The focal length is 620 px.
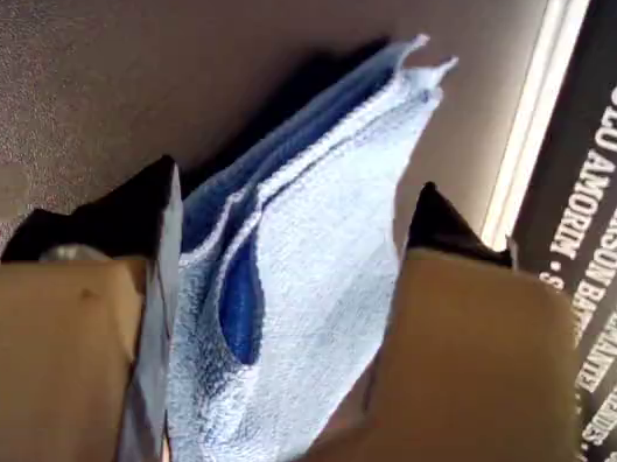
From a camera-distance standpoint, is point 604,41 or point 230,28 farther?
point 604,41

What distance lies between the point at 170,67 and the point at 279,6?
41 millimetres

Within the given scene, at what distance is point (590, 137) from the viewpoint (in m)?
0.599

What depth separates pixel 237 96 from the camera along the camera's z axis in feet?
0.566

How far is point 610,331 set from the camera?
2.451ft

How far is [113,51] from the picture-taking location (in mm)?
134

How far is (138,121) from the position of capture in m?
0.149

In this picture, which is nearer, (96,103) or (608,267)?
(96,103)

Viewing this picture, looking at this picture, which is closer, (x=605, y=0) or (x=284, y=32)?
(x=284, y=32)

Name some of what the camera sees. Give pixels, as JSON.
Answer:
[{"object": "cloth", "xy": [302, 294]}]

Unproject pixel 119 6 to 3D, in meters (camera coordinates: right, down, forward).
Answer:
(-0.041, -0.049, 0.130)

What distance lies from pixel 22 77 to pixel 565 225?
65.7 centimetres

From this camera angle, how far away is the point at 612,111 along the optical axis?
0.570 meters

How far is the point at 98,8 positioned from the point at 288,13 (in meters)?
0.064

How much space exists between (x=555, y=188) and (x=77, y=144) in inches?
23.91

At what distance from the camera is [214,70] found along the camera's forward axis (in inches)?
6.34

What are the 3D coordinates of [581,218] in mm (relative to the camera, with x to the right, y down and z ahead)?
(288, -13, 666)

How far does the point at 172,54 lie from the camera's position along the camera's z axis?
147 millimetres
